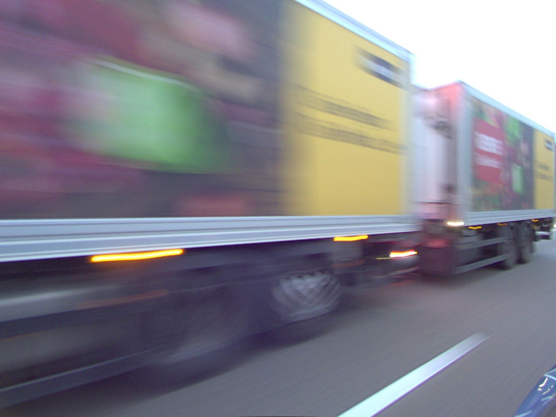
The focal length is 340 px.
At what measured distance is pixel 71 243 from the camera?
2216 millimetres

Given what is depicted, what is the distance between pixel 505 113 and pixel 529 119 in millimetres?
1669

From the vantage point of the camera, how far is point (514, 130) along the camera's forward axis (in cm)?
808

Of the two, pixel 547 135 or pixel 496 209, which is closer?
pixel 496 209

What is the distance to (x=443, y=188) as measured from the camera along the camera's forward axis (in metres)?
6.63

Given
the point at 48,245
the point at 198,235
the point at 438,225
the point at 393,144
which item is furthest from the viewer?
the point at 438,225

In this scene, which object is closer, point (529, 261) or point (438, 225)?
point (438, 225)

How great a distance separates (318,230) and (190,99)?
69.7 inches

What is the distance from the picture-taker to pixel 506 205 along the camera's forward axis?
7.71 m

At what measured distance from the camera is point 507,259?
8.22 metres

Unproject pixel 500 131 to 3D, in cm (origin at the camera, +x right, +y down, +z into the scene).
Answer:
(484, -161, 748)

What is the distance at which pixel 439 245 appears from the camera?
22.0 ft

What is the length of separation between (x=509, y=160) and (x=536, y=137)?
233 cm

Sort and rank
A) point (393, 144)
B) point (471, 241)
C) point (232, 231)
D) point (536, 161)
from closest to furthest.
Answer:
1. point (232, 231)
2. point (393, 144)
3. point (471, 241)
4. point (536, 161)

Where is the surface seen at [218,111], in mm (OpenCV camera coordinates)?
(-519, -804, 2974)

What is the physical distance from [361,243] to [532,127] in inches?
279

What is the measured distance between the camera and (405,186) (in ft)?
16.2

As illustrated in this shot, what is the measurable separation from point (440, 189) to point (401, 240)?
6.91ft

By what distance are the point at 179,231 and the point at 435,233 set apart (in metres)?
5.61

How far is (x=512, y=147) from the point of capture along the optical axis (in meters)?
7.96

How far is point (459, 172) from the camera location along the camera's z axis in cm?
638

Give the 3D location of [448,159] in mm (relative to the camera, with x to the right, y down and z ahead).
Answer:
(3218, -887, 6529)

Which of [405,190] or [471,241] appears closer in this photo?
[405,190]
